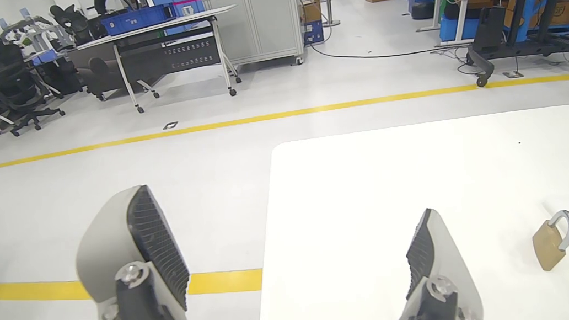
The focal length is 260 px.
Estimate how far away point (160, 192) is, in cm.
176.1
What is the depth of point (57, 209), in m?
1.859
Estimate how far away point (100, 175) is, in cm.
207.3
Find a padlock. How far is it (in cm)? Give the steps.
Position in the image: (549, 248)
Edge pixels: (540, 226), (566, 249)
Size in the image = √((566 − 540)² + (249 − 226)²) = 35 px
Physical size ≈ 3.4 cm
Distance from the camera = focal length × physical size ÷ size in the image = 260 × 3.4 ÷ 35 = 25.3 cm
